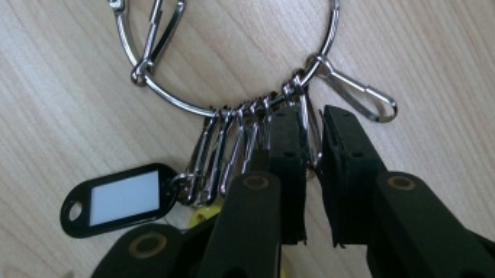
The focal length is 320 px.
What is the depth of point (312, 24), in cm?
12.1
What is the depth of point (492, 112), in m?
0.124
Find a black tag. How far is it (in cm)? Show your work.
Location: (121, 200)
Endpoints: (60, 215), (170, 187)
Span in the image = √((170 − 60)² + (215 − 187)²) = 114 px
Real span ≈ 4.3 cm
Depth = focal length × real span / span in the image = 320 × 4.3 / 114 = 12.1 cm
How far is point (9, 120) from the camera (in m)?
0.121
